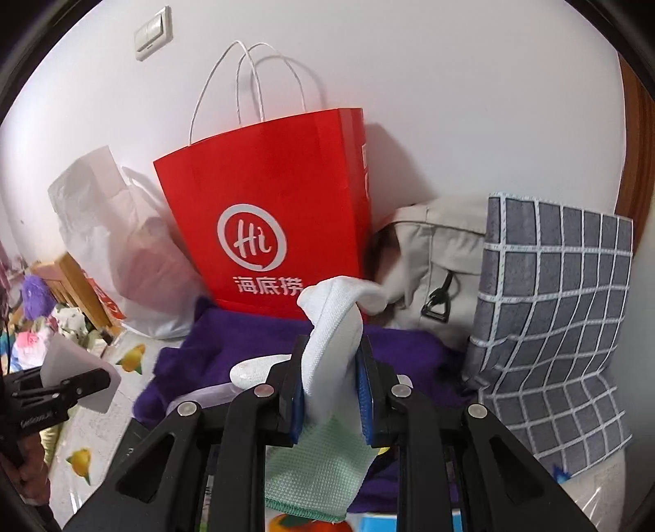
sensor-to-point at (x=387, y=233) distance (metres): 0.30
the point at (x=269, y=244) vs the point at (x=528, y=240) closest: point at (x=528, y=240)
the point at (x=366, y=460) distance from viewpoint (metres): 0.09
